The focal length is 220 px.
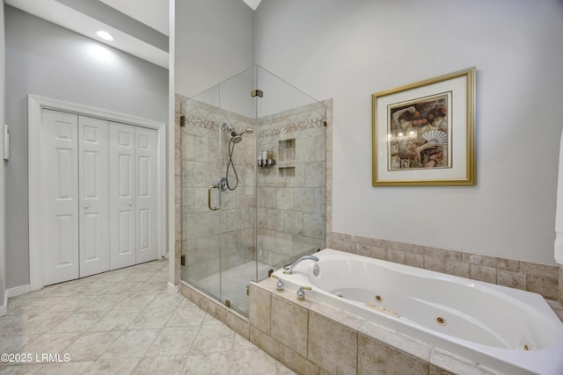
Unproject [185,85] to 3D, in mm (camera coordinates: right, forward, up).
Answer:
(-1024, 2312, 1085)

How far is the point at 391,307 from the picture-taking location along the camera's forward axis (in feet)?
5.45

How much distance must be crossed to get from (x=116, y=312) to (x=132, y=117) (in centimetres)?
229

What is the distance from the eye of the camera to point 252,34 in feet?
9.97

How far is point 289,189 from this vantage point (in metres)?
2.36

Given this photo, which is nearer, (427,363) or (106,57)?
(427,363)

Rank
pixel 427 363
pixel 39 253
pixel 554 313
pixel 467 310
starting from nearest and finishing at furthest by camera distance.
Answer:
pixel 427 363 → pixel 554 313 → pixel 467 310 → pixel 39 253

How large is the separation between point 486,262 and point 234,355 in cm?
183

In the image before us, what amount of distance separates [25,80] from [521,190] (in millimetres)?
4276

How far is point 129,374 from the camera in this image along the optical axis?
1279 mm

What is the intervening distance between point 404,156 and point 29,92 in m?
3.62

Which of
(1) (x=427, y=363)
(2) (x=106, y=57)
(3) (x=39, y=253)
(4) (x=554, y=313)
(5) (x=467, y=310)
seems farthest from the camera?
(2) (x=106, y=57)

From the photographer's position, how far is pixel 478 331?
4.33 ft

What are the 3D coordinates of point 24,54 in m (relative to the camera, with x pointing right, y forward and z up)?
(-2.53, 2.14, 1.31)

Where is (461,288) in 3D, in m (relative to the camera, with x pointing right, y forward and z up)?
(1.21, 1.46, -0.68)

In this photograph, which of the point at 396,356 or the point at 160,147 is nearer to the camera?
the point at 396,356

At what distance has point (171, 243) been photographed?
7.48ft

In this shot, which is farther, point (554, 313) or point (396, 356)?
point (554, 313)

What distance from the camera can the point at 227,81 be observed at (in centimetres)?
221

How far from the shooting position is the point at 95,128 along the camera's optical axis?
8.61ft

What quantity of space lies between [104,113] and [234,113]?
1.75 metres

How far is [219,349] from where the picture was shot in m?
1.50

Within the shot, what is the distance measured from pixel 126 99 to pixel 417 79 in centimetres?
330
